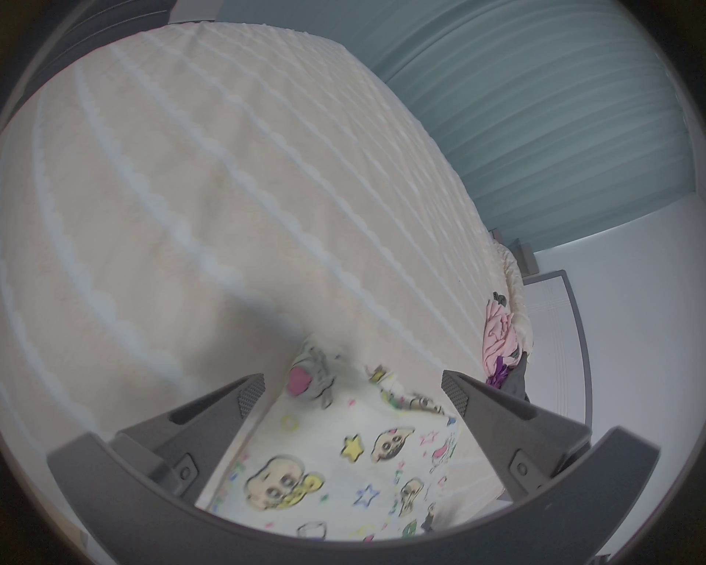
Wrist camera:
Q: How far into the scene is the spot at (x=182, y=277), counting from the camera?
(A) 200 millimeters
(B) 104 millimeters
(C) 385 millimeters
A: (B) 104 millimeters
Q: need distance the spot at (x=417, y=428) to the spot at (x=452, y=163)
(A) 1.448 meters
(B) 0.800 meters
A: (A) 1.448 meters
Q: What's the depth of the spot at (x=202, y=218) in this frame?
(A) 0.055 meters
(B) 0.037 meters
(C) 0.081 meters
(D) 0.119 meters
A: (D) 0.119 meters
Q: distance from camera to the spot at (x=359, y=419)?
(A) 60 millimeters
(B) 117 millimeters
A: (B) 117 millimeters
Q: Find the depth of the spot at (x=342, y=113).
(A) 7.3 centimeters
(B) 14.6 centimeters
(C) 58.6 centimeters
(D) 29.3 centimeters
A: (D) 29.3 centimeters
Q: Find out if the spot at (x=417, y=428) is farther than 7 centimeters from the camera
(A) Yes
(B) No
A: (A) Yes
